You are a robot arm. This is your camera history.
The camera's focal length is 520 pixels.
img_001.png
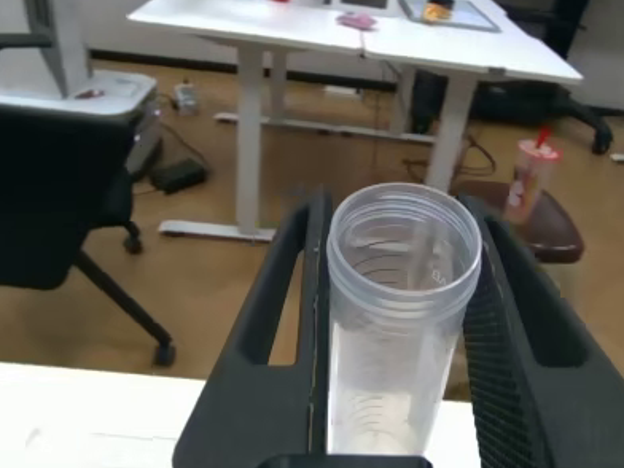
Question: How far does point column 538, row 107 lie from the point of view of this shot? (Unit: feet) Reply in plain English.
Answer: Maybe 9.1 feet.

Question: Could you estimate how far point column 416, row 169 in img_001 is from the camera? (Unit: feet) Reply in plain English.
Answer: 7.6 feet or so.

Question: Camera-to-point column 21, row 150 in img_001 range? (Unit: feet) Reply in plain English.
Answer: About 2.8 feet.

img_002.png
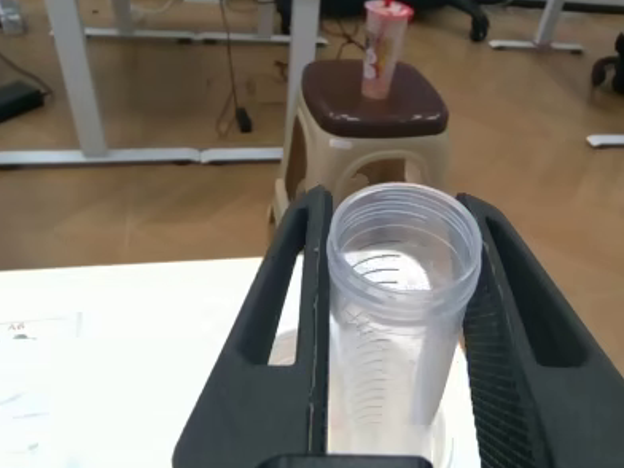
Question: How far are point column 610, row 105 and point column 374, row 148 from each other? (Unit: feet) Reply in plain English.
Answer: Straight line: 5.7 feet.

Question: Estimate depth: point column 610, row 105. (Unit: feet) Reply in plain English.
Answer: Maybe 7.2 feet.

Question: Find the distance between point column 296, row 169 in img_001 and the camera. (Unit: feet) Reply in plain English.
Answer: Point column 296, row 169 in img_001 sits about 7.3 feet away.

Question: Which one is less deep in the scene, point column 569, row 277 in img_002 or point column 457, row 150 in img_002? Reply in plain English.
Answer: point column 569, row 277 in img_002

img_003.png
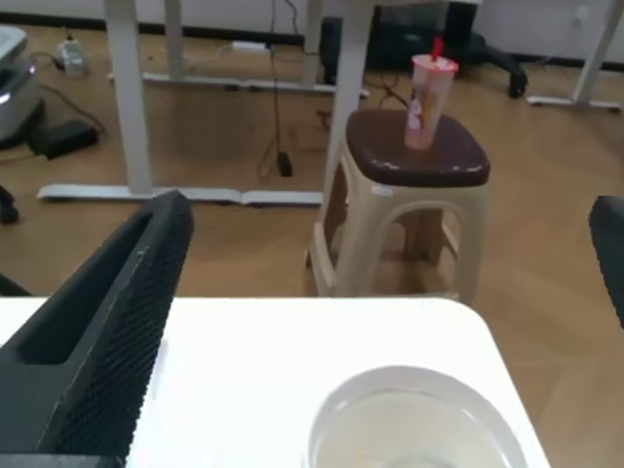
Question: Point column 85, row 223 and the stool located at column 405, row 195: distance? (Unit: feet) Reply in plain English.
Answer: Looks like 3.2 feet.

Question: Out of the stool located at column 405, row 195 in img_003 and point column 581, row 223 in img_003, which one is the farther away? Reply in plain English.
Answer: Point column 581, row 223 in img_003 lies farther out.

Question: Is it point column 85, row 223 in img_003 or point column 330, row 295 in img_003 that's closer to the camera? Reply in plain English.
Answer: Point column 330, row 295 in img_003 is closer.

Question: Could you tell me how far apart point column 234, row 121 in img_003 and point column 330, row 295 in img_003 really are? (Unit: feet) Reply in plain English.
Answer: I'd say 3.9 feet.

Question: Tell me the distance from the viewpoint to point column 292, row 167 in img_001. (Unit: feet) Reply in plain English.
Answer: Maybe 7.3 feet.

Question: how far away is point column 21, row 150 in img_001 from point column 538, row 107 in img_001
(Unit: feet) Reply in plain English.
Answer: They're about 8.7 feet apart.

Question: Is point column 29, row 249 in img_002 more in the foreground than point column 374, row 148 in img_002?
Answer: No

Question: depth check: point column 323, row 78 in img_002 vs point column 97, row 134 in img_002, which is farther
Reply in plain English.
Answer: Point column 97, row 134 in img_002, it's more distant.

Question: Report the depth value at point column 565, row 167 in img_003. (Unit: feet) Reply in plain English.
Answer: Looks like 6.7 feet.

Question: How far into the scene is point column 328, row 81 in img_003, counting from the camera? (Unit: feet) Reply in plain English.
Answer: Roughly 8.3 feet.

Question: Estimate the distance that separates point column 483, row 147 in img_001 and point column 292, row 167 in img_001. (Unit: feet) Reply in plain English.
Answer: I'd say 3.4 feet.

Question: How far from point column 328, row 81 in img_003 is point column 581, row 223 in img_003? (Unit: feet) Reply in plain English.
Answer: It's about 4.5 feet.

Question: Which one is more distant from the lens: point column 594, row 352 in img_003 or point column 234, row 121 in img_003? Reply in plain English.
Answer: Point column 234, row 121 in img_003 is deeper.

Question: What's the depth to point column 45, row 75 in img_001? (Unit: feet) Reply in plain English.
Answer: Close to 6.1 feet.

